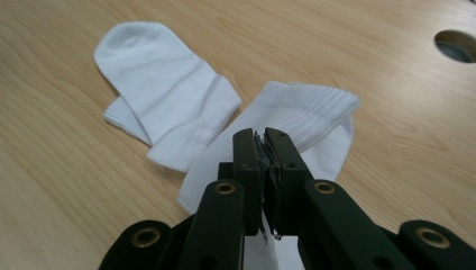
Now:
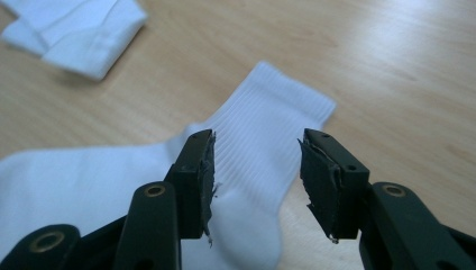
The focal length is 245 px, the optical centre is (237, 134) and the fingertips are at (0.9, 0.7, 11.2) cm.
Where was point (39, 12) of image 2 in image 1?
[138, 93]
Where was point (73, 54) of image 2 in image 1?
[175, 153]
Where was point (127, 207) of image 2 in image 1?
out of view
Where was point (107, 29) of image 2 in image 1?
[205, 121]
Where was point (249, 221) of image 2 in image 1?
out of view
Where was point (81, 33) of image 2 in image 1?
[183, 127]
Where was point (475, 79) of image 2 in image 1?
out of view
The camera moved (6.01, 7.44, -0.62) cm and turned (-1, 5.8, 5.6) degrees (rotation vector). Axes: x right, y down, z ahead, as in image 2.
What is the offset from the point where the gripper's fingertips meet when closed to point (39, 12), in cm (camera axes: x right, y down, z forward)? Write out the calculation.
In image 1: (138, 93)
Lens distortion: small
Without the rotation = (138, 93) rotated by (1, -5.8, -5.6) degrees = (103, 98)
Parallax in y = 98 − 12 = 86 px
Pixels from centre = 98 − 134 = -36 px
Depth = (focal length × move down − pixels from centre × move ahead) ÷ parallax = (245 × 7.44 − (-36) × (-0.62)) ÷ 86 = (1822.8 − 22.32) ÷ 86 = 1800.48 ÷ 86 = 20.9 cm
Right of the camera = (x − centre x) × depth ÷ focal length = (39 − 237) × 20.9 ÷ 245 = -16.9 cm
Down from the camera = (y − centre y) × depth ÷ focal length = (12 − 134) × 20.9 ÷ 245 = -10.4 cm
Offset = (right, down, depth) − fingertips = (-16.9, -10.4, 20.9) − (0.9, 0.7, 11.2) = (-17.8, -11.1, 9.7) cm
Would the fingertips close on that exact spot? no
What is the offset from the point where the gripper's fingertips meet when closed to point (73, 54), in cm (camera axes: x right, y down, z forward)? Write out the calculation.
In image 1: (175, 153)
Lens distortion: small
Without the rotation = (175, 153) rotated by (1, -5.8, -5.6) degrees = (150, 157)
Parallax in y = 157 − 54 = 103 px
Pixels from centre = 157 − 134 = 23 px
Depth = (focal length × move down − pixels from centre × move ahead) ÷ parallax = (245 × 7.44 − 23 × (-0.62)) ÷ 103 = (1822.8 − (-14.26)) ÷ 103 = 1837.06 ÷ 103 = 17.8 cm
Right of the camera ≈ -12.1 cm
Down from the camera ≈ -5.9 cm
Offset = (right, down, depth) − fingertips = (-12.1, -5.9, 17.8) − (0.9, 0.7, 11.2) = (-13.0, -6.6, 6.6) cm
Would the fingertips close on that exact spot? no
